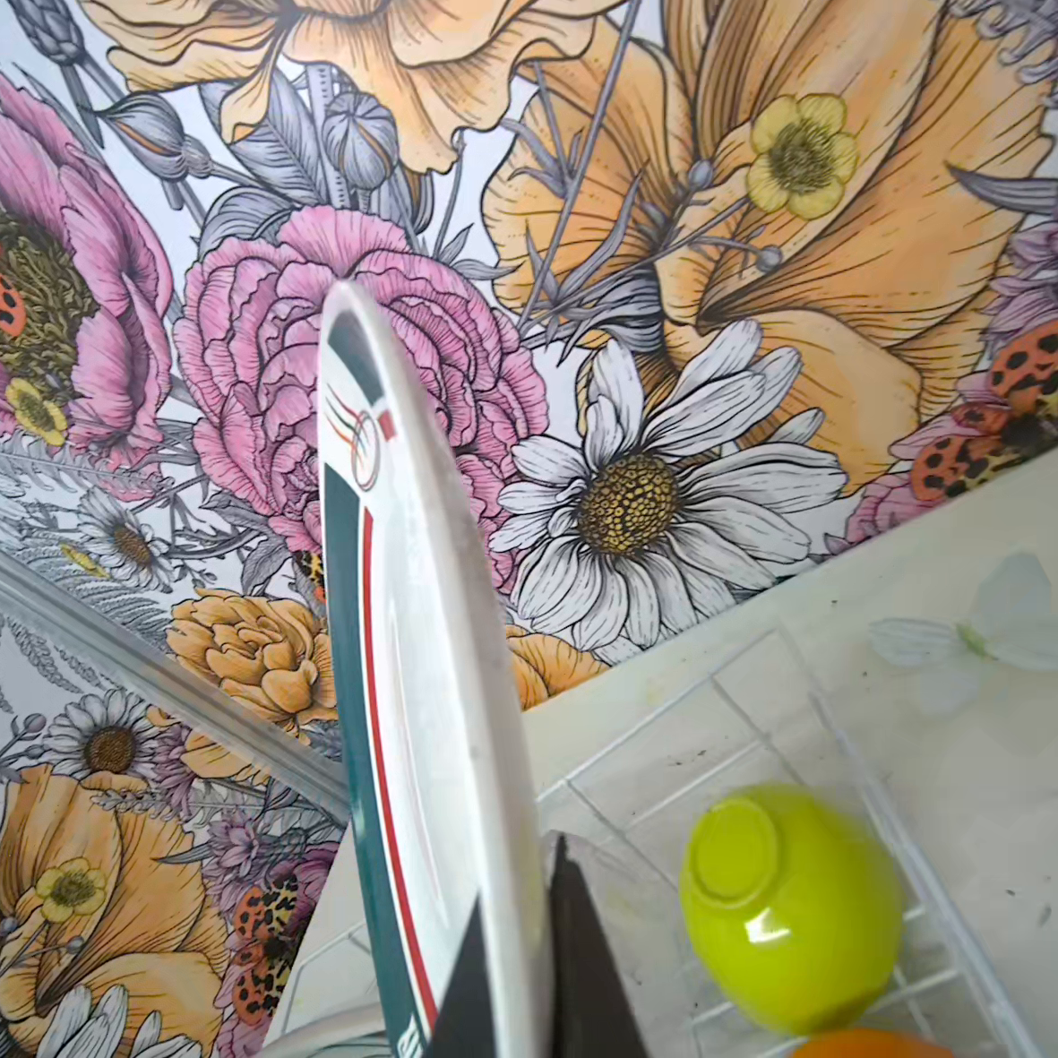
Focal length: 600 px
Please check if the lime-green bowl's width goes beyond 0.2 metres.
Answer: No
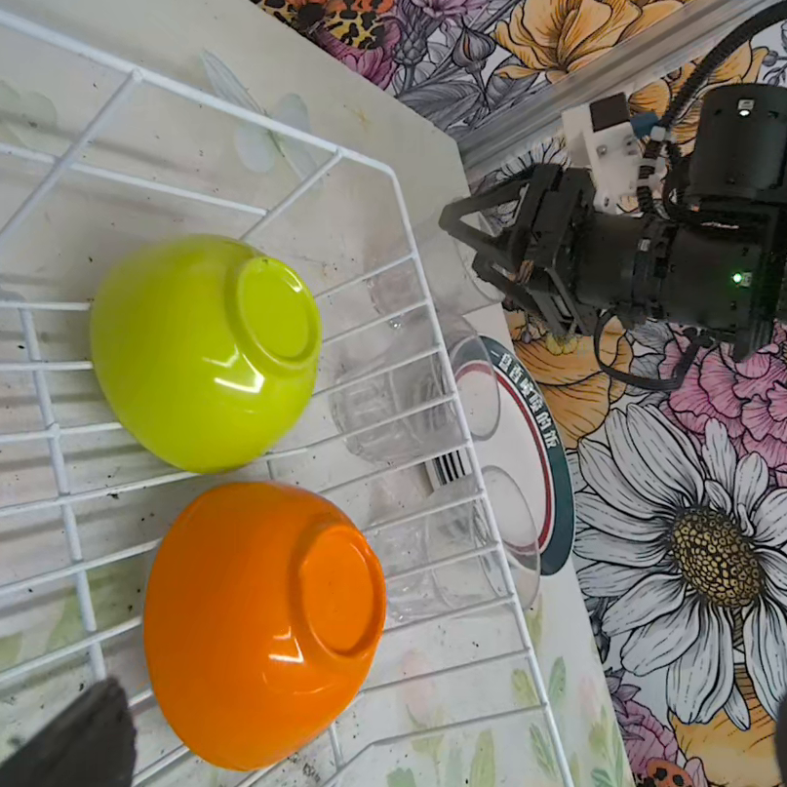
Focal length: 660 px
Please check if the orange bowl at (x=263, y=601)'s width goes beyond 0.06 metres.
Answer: Yes
